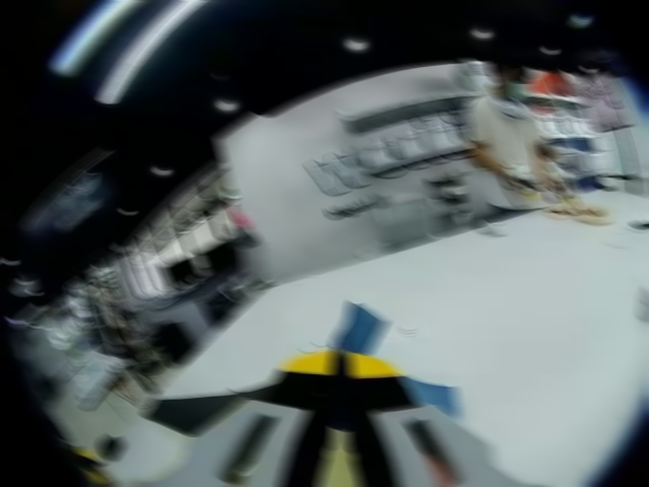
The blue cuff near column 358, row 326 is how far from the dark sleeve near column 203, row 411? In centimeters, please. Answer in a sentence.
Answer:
The vector from the dark sleeve near column 203, row 411 to the blue cuff near column 358, row 326 has a length of 45.2 centimeters.
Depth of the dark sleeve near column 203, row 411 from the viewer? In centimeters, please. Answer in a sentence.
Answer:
From the lens, the dark sleeve near column 203, row 411 is about 29.9 centimeters away.
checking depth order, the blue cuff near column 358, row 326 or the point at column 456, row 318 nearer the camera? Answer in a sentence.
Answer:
Looking at the blue cuff near column 358, row 326 and the point at column 456, row 318, the camera sits closer to the blue cuff near column 358, row 326.
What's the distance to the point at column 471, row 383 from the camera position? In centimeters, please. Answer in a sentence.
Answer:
Relative to the camera, the point at column 471, row 383 sits at a depth of 22.3 centimeters.
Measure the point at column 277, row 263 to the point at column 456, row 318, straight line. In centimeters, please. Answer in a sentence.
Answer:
A straight line from the point at column 277, row 263 to the point at column 456, row 318 would be 266.9 centimeters long.
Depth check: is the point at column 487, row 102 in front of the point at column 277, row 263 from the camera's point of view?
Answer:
yep
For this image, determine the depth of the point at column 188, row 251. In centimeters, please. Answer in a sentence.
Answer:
The point at column 188, row 251 has a depth from the camera of 368.8 centimeters.
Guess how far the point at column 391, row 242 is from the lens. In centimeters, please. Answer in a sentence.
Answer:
As far as I can tell, the point at column 391, row 242 is 186.6 centimeters from the camera.
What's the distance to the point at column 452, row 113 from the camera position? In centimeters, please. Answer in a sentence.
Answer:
The point at column 452, row 113 appears at a camera distance of 200.3 centimeters.
